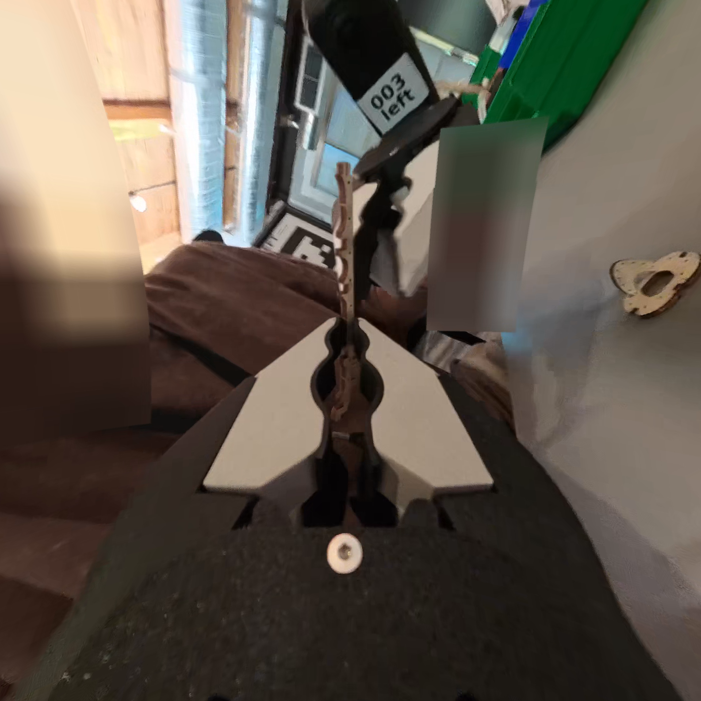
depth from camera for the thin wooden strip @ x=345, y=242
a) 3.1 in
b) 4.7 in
b)
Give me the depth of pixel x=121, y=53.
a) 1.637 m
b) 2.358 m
b)
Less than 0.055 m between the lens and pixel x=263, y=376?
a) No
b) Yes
a)
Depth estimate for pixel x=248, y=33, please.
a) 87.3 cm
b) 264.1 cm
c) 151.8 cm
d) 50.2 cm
b)
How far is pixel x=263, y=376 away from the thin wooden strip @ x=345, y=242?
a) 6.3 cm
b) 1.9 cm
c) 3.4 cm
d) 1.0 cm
a)
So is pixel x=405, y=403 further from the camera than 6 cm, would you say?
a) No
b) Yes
b)
